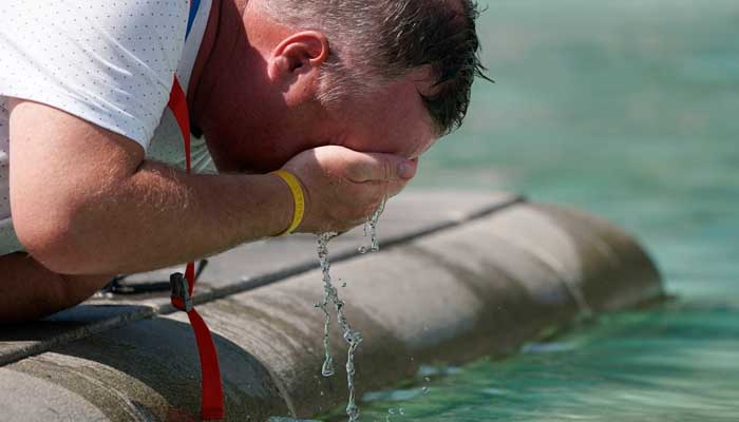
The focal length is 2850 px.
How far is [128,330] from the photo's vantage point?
7441 mm

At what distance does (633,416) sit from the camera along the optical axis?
857 cm

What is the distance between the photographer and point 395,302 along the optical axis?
33.5 ft

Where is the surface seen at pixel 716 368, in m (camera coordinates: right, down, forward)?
(1.31, 0.60, 10.77)

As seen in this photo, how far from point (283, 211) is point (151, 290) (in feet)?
8.59

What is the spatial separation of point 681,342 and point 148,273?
3.28 m

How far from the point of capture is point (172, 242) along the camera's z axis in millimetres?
5855

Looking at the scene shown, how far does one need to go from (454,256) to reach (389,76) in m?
5.45

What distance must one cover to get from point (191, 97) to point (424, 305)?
3849 mm

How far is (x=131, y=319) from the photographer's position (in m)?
7.71

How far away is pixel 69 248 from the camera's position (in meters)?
5.63

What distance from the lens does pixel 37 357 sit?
6637 mm

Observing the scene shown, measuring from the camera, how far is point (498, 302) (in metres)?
11.4

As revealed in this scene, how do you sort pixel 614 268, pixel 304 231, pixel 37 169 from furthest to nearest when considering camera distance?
pixel 614 268 > pixel 304 231 > pixel 37 169

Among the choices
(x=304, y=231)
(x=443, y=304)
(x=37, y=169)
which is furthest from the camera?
(x=443, y=304)

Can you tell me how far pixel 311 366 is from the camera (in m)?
8.42

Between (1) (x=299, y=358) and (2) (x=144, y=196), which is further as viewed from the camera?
(1) (x=299, y=358)

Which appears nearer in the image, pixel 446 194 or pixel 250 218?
pixel 250 218

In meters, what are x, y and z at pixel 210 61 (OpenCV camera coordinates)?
(-0.36, -0.34, 6.52)

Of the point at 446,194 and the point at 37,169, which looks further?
the point at 446,194

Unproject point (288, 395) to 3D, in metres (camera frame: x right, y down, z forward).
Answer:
(-0.22, 0.51, 7.88)

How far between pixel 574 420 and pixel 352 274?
227 centimetres

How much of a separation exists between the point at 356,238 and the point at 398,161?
523cm
